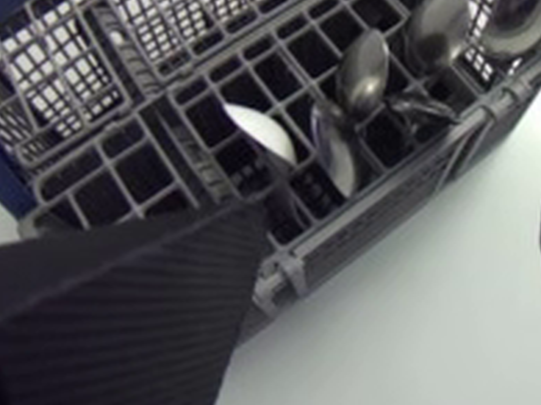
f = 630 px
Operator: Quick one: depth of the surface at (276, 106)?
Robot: Approximately 21.1 cm
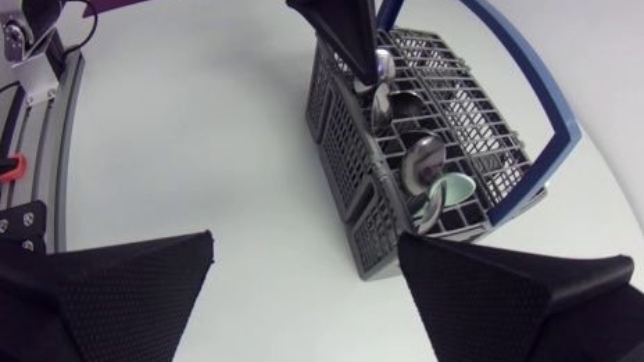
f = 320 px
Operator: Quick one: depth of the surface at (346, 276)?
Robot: Approximately 28.5 cm
